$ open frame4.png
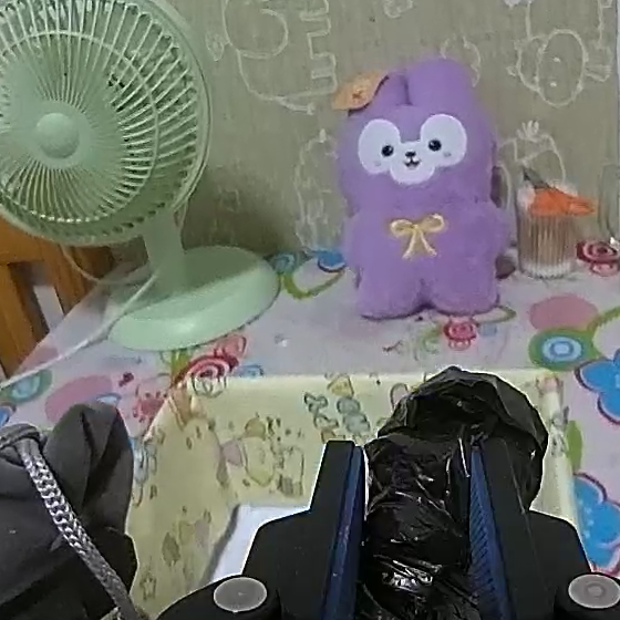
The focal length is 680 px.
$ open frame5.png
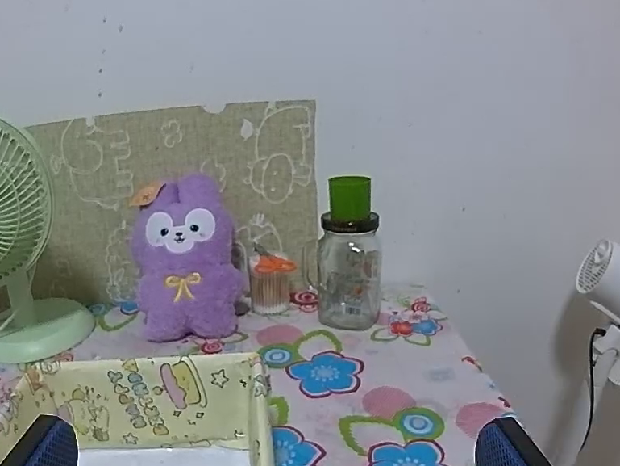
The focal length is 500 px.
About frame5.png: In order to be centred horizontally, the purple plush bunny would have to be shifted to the right.
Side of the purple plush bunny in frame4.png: right.
